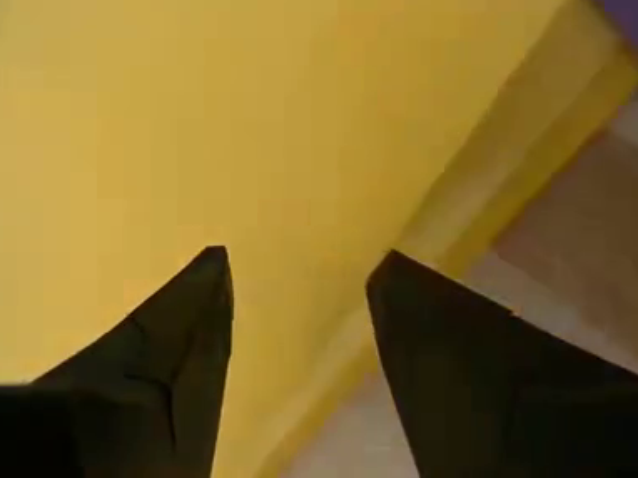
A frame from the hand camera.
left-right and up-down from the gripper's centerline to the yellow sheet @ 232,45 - 17mm to the left and 38mm up.
